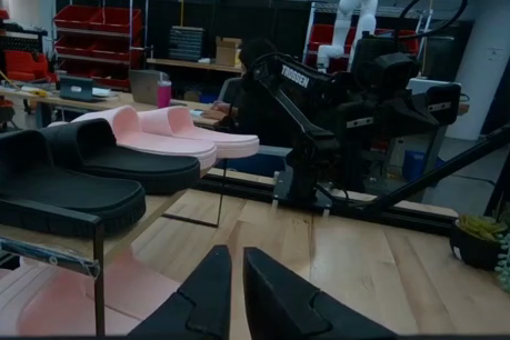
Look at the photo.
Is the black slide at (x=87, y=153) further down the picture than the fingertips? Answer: No.
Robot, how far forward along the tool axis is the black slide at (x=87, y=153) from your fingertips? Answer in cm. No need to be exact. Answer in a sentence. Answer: Along where the gripper points, the separation between its tips and the black slide at (x=87, y=153) is 29 cm.
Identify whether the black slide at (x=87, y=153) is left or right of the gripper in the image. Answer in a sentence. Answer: Horizontally, the black slide at (x=87, y=153) is offset from the gripper to the left.
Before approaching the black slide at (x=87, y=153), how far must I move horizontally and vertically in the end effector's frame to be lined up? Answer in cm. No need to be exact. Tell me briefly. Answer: Move 14 cm left and 3 cm down.
